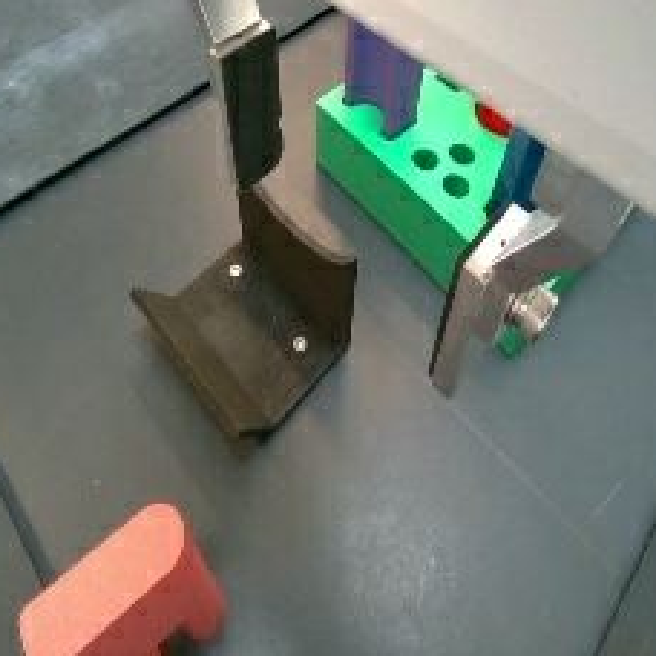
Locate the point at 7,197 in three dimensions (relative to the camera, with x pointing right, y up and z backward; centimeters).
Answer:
(-28.8, 8.8, -39.7)

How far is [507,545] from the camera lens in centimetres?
27.9

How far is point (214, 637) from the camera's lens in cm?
25.1

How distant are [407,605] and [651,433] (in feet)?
0.664

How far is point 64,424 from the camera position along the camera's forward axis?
1.011ft

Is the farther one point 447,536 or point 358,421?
point 358,421

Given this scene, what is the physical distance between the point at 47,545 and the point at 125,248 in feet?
0.621

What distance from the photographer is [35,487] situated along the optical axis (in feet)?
0.942

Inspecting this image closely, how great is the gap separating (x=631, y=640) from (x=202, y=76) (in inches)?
20.04

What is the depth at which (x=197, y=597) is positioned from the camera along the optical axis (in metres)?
0.203

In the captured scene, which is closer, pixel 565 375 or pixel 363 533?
pixel 363 533

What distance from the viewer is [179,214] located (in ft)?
1.325

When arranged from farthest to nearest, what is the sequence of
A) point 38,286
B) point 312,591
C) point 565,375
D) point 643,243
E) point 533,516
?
point 643,243, point 38,286, point 565,375, point 533,516, point 312,591

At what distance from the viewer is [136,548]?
0.176m

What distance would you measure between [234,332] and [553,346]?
0.246 m

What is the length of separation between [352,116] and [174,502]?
274 millimetres

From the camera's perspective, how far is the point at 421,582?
0.268 metres

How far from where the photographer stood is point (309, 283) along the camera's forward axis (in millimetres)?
330

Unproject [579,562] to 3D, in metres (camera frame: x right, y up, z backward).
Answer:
(0.156, -0.109, -0.275)

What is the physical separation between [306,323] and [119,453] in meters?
0.148

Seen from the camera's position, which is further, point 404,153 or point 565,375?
point 404,153

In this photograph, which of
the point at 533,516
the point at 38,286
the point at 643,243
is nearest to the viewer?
the point at 533,516

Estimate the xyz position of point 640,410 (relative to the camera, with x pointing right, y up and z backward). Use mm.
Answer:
(227, -45, -325)
